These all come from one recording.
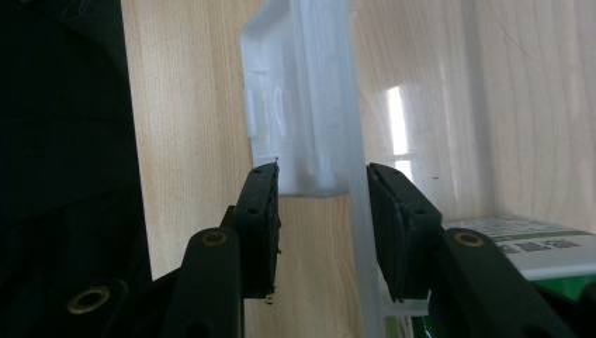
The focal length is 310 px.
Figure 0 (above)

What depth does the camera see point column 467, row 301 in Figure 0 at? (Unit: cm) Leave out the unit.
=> 5.4
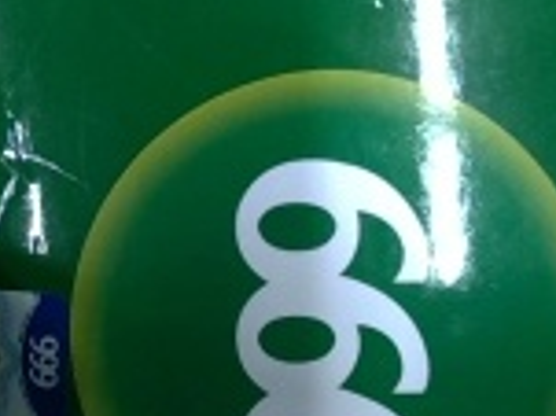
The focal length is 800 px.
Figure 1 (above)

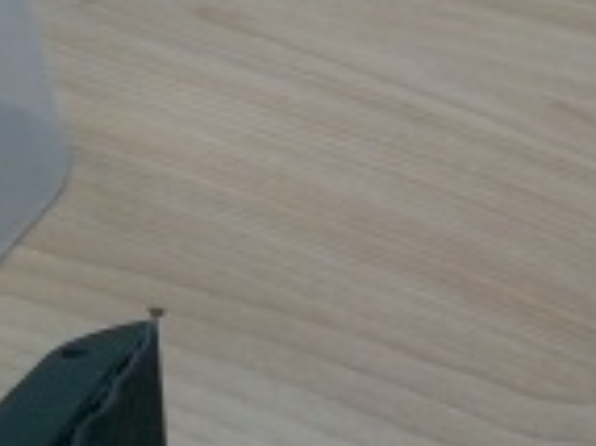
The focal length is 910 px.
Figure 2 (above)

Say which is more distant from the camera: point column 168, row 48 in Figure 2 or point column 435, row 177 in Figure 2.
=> point column 168, row 48 in Figure 2
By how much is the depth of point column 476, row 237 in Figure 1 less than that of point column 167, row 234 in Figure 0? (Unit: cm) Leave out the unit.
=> 9.9
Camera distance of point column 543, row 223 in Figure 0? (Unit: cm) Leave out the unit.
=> 13.4
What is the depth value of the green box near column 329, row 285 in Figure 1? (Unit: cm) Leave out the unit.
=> 7.9
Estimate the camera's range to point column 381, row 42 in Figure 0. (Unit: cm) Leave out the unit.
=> 16.8
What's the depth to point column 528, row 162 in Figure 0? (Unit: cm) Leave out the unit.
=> 16.1
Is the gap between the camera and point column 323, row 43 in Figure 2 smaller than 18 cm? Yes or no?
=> No
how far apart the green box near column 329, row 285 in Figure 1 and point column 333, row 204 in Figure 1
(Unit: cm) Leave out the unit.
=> 0.8
